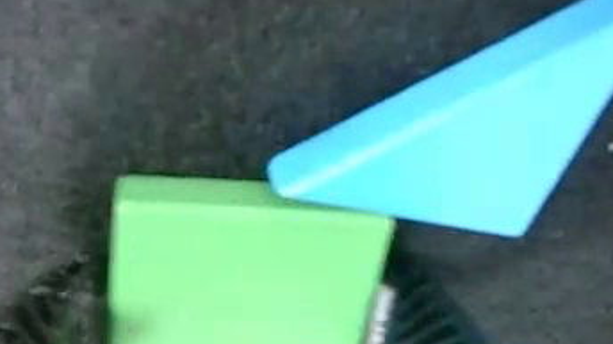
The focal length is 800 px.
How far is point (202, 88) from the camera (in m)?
0.109
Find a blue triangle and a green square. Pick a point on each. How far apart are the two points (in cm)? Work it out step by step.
Blue triangle: at (465, 150), depth ≈ 10.7 cm
Green square: at (239, 293), depth ≈ 11.8 cm
Gap in the image plane ≈ 3.6 cm
Depth gap = 11.8 - 10.7 = 1.1 cm
Total distance = √(gap in the image plane² + depth gap²) = √(3.6² + 1.1²) = 3.8 cm
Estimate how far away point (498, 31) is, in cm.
10.4
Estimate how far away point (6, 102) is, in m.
0.108
